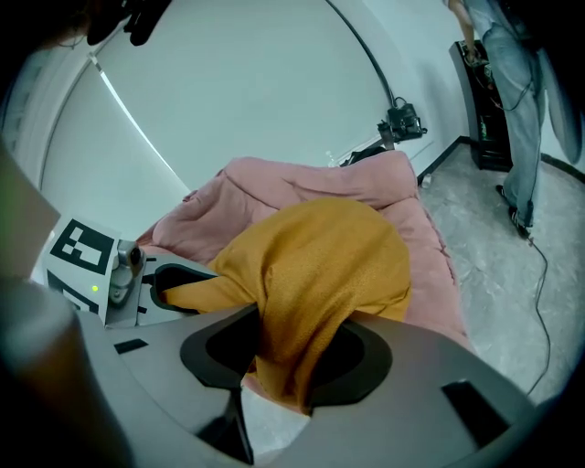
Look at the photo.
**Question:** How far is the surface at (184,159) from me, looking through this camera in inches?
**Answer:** 23.1 in

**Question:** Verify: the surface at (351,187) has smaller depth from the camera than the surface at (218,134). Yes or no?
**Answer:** yes

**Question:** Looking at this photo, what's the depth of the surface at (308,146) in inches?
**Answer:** 30.2 in

